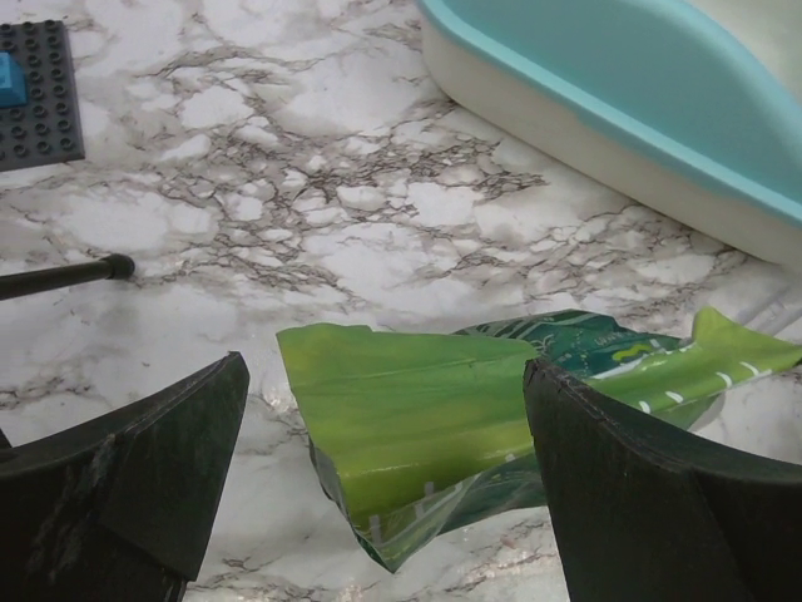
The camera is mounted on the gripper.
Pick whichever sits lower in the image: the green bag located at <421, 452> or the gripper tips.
the green bag located at <421, 452>
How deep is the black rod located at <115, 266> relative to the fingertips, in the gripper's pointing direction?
16.0 centimetres
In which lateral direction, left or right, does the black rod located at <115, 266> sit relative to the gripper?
left
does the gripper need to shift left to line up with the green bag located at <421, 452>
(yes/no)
no
